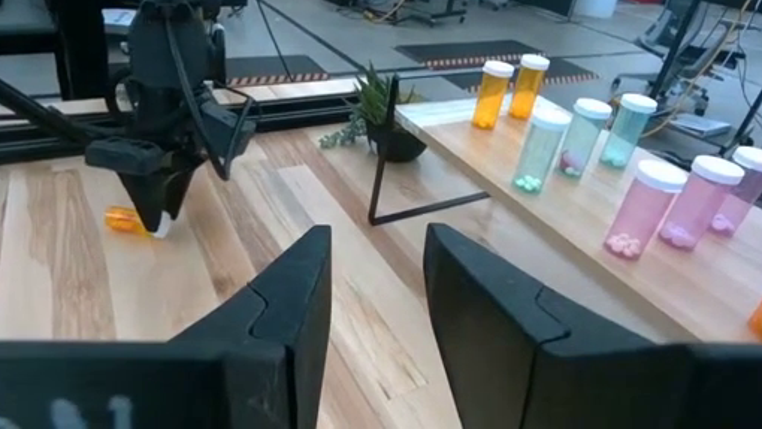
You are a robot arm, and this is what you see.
Is a small rightward camera yaw a good way to centre the bottle located at (498,71)?
=> yes
Would the white cap located at (717,169) need a longer hook than the bottle located at (498,71) to pull it in to the camera?
=> no
If a robot that mixes up left and right were told to grab the one on the left in this view, which of the bottle located at (498,71) or the white cap located at (717,169) would it grab?
=> the white cap
Which side edge of the image, right or left, would the white cap located at (717,169) reach if pushed sideways along the longest route out?
=> left
In a depth map coloured red for near and blue for far, would the white cap located at (717,169) be bluer than the bottle located at (498,71)?
=> no
